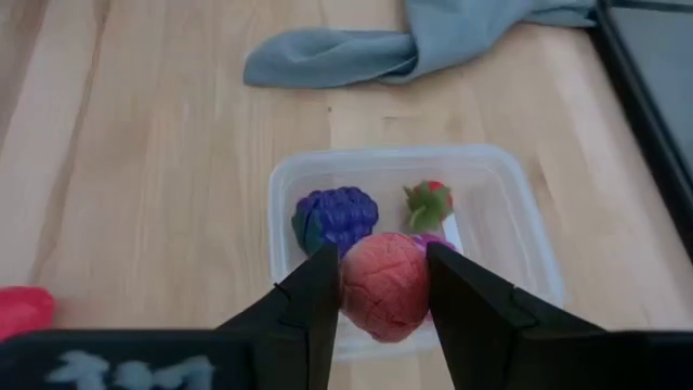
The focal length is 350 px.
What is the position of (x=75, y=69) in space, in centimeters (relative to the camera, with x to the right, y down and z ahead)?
(-21.9, -10.2, 27.9)

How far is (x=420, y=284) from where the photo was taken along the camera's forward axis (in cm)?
9.5

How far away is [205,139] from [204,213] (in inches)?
2.44

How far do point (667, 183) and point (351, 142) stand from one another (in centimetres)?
28.9

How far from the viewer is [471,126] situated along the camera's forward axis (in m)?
0.316

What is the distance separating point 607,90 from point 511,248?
244 millimetres

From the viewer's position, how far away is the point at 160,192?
0.251 metres

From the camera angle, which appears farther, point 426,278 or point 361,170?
point 361,170

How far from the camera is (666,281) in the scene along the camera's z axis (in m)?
0.283

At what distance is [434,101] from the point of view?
32.1cm

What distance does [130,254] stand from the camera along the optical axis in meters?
0.233

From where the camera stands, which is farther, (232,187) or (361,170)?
(232,187)

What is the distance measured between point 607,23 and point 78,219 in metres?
0.528

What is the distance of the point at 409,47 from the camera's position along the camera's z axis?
1.021ft

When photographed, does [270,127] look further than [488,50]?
No

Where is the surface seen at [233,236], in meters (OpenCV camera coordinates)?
(-0.081, 0.028, 0.247)

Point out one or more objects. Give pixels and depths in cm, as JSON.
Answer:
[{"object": "tupperware", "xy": [509, 233], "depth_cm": 24.2}]

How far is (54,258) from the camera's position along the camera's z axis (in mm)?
225
